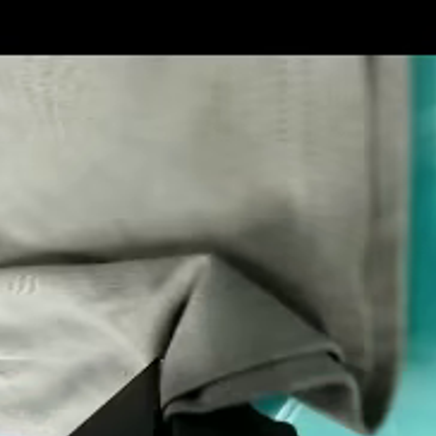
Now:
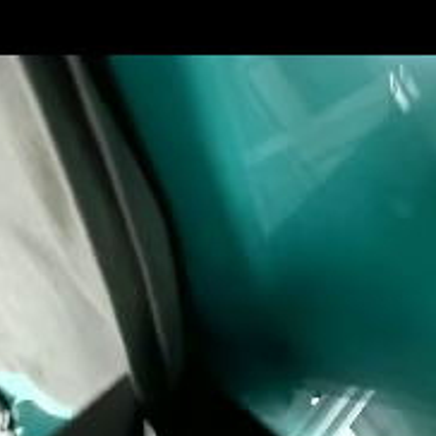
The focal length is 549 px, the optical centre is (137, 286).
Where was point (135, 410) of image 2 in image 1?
on the gripper
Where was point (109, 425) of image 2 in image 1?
on the gripper
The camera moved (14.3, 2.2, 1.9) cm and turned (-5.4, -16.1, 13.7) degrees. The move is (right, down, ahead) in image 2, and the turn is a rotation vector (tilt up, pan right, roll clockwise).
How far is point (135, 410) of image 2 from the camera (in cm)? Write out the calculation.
In image 1: it moves with the camera, so can't triangulate
Depth by eye ≈ 13.0 cm
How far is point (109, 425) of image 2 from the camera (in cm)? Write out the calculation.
In image 1: it moves with the camera, so can't triangulate
Depth by eye ≈ 11.8 cm
